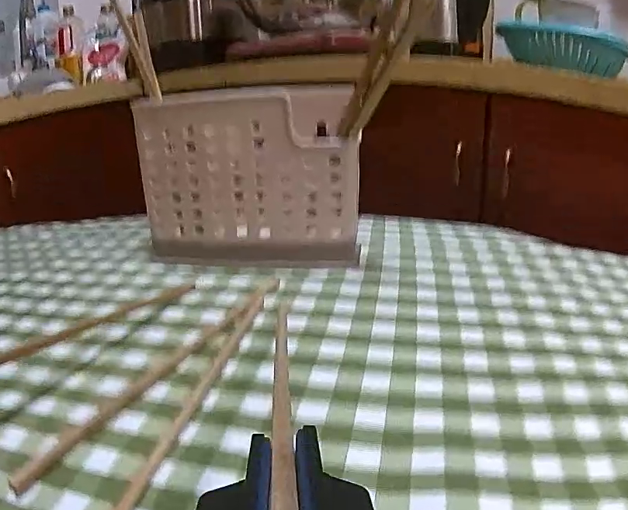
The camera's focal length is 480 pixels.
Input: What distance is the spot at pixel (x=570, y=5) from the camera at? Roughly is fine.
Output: Around 31 in.
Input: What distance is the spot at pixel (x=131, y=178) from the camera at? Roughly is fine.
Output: Around 39 in.
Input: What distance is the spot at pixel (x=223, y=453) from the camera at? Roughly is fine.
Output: Around 8 in.
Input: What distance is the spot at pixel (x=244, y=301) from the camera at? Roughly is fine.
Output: Around 13 in.
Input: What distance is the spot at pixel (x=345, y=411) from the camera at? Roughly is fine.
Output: Around 9 in.
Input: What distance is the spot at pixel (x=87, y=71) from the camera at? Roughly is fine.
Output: Around 45 in.
